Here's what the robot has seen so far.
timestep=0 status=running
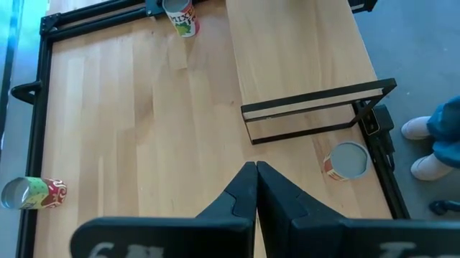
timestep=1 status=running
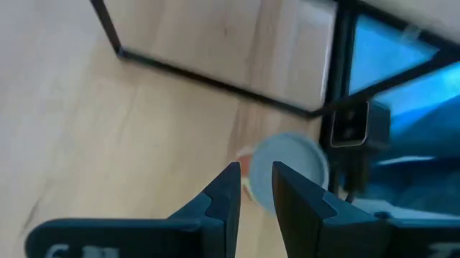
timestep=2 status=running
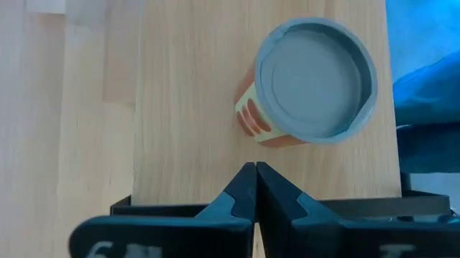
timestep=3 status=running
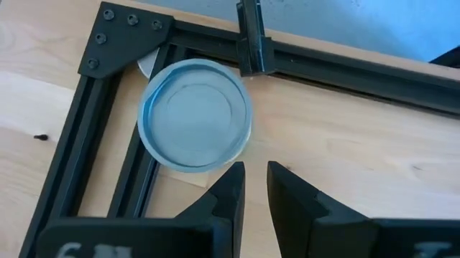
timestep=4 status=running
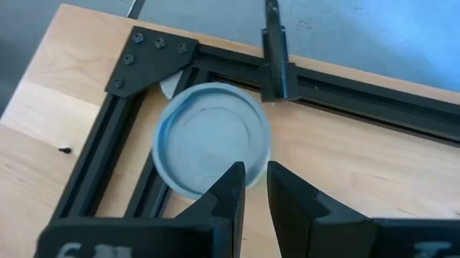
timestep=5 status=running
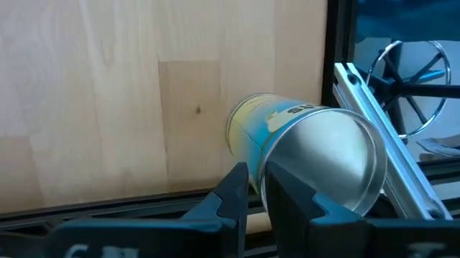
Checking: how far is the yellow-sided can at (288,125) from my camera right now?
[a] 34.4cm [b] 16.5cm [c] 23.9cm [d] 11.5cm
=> [d]
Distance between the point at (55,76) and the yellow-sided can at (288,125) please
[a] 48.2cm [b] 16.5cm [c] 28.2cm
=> [b]
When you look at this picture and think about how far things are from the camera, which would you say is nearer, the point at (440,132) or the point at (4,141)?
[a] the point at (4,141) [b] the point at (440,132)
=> [a]
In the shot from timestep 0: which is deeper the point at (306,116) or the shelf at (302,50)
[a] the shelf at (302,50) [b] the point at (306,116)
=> [b]
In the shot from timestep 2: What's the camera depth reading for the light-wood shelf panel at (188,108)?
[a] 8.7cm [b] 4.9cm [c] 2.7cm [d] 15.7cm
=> [d]
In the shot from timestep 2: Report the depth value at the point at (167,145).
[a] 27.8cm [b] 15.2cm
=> [b]
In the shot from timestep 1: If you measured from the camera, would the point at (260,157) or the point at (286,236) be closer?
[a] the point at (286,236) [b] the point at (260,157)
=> [a]
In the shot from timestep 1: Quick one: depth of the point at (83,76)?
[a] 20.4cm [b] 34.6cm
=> [a]
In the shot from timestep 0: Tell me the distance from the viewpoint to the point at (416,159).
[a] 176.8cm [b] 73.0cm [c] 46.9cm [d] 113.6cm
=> [d]
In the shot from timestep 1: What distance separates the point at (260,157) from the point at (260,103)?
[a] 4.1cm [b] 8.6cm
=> [b]
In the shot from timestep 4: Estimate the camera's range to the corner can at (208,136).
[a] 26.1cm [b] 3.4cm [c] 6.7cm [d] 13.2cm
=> [d]
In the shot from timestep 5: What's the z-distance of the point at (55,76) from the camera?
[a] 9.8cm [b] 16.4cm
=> [b]
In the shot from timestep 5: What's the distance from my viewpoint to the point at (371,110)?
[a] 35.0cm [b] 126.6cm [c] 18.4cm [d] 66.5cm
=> [c]
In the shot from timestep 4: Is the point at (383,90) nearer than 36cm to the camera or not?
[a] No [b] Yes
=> [b]
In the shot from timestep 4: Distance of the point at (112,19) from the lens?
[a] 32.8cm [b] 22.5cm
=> [b]
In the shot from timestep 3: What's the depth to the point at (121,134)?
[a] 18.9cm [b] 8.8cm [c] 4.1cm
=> [a]
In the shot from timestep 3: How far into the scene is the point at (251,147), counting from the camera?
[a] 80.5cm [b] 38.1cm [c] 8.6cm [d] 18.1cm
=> [d]
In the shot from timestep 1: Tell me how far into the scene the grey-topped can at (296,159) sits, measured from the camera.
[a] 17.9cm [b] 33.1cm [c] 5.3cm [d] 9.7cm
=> [a]
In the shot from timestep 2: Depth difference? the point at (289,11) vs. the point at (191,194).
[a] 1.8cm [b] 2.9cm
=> [b]
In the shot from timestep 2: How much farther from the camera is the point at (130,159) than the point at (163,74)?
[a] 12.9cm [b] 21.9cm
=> [a]
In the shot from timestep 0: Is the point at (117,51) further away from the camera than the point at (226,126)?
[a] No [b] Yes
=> [b]
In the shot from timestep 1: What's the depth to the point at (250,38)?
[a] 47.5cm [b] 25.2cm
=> [b]
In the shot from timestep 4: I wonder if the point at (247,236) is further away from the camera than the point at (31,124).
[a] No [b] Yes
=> [a]
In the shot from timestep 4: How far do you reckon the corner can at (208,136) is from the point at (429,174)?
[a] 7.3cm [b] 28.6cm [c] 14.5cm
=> [c]
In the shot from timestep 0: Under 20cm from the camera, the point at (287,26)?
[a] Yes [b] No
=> [b]
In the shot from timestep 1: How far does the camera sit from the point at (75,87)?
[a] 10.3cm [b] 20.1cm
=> [b]
